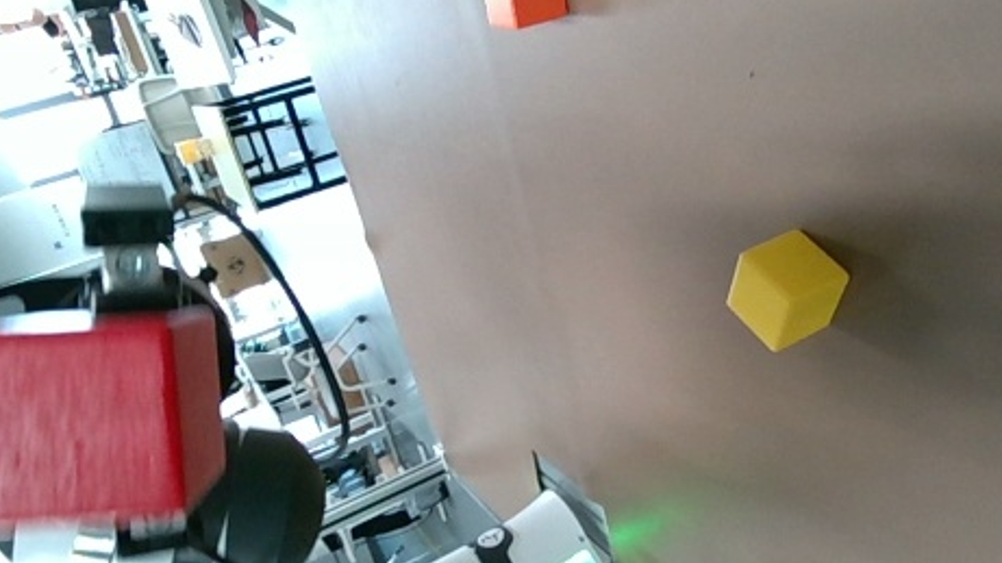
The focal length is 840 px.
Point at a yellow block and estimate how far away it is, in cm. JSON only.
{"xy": [787, 283], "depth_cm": 51.4}
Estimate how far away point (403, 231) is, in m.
1.405
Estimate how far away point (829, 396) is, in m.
0.586
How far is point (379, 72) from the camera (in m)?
1.199
